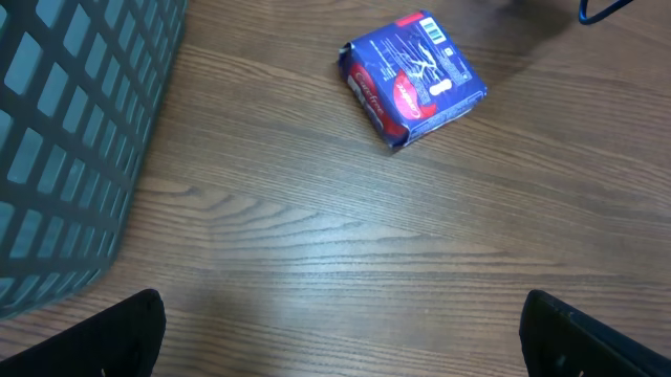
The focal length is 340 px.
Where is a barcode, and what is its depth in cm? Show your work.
Position in the image: (427, 22)
Edges: (424, 19), (441, 42)
Size in the image = √((441 − 424)² + (42 − 19)²) = 29 px
Physical size ≈ 3.3 cm
Distance from the camera = focal length × physical size / size in the image = 340 × 3.3 / 29 = 38.7 cm
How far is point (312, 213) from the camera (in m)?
0.368
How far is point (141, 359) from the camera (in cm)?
8.5
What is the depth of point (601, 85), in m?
0.483
